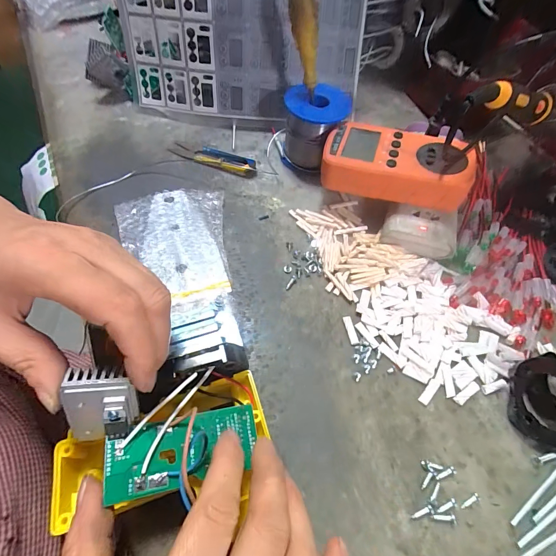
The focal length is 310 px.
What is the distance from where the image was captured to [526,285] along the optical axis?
0.27 metres

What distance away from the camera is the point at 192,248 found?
25.4cm

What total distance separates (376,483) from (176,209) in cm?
26.0

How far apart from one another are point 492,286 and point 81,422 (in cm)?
31.0

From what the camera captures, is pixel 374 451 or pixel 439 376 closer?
pixel 374 451

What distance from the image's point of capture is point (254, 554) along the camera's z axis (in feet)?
0.40

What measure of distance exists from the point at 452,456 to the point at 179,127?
0.41 m

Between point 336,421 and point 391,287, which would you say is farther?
point 391,287

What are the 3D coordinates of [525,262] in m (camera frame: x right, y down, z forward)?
(0.223, -0.014, 0.282)

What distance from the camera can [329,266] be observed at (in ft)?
0.91

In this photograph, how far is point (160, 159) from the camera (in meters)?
0.33

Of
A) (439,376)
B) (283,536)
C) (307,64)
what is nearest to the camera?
(283,536)

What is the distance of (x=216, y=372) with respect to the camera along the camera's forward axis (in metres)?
0.20

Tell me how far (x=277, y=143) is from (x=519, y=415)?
1.090 feet

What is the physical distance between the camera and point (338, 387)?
0.23 metres

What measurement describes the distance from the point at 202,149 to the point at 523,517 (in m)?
0.41

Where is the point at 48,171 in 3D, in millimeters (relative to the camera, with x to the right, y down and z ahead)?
(-241, -112, 328)

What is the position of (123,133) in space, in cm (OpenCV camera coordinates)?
(-17.4, -16.2, 35.3)

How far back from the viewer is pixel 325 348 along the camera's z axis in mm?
245

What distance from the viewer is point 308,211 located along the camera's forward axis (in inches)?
12.27

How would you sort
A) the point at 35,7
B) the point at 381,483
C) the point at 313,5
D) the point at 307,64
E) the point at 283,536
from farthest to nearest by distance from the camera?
the point at 35,7, the point at 307,64, the point at 313,5, the point at 381,483, the point at 283,536

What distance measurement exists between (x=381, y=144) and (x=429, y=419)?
0.749 ft

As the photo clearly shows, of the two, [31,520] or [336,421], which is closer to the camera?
[336,421]
